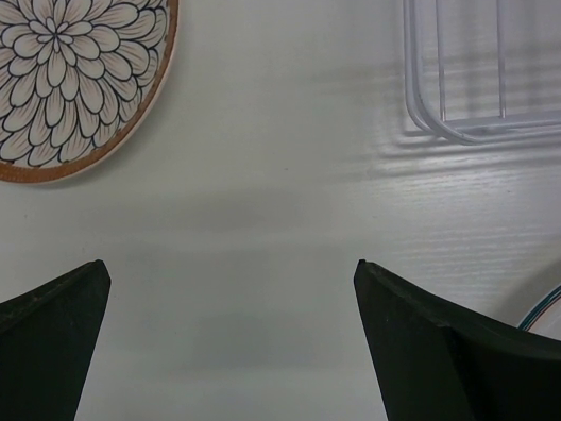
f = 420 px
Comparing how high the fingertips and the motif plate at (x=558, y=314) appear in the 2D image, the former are higher.
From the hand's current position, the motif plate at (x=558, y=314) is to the right.
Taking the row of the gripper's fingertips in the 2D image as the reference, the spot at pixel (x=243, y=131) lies above it.
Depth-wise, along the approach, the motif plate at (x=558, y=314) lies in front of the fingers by 2.3 centimetres.
